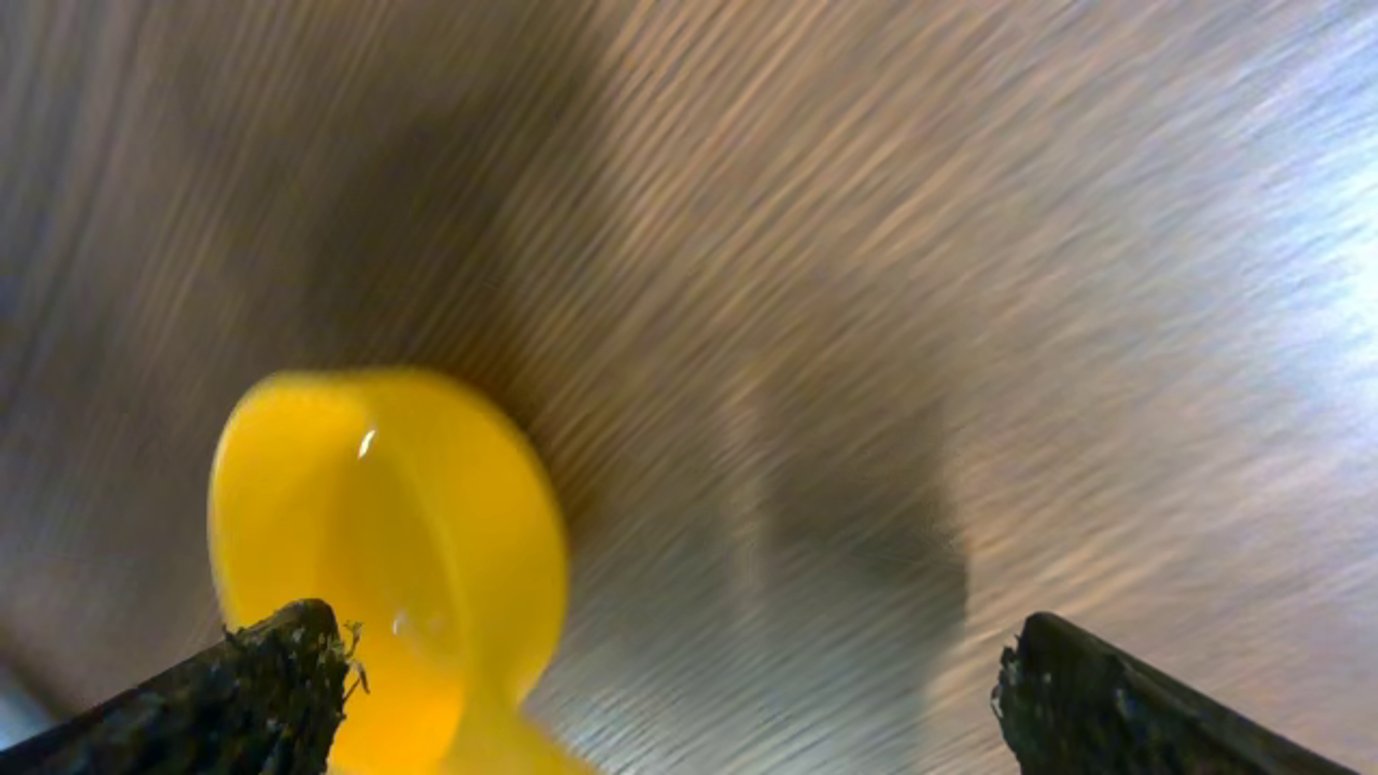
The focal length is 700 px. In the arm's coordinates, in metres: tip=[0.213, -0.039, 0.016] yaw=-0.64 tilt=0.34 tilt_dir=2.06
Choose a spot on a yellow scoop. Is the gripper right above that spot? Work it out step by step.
Yellow scoop: pixel (384, 513)
Spot straight below the gripper: (733, 542)
Error right in the image ≈ -0.070 m
Error up in the image ≈ -0.003 m
Image right, in the arm's axes = (cos(yaw), sin(yaw)) = (cos(-0.64), sin(-0.64)) = (0.802, -0.597)
Image up, in the arm's axes = (-sin(yaw), cos(yaw)) = (0.597, 0.802)
Move = error right × image right + error up × image up = -0.070 × (0.802, -0.597) + (-0.003) × (0.597, 0.802) = (-0.058, 0.039) m
Target = tip + move = (0.213, -0.039) + (-0.058, 0.039) = (0.155, 0.000) m
Distance to move = √((-0.058)² + 0.039²) = 0.070 m
Lined up (within 0.02 m)? 0.070 ≥ 0.02, so no
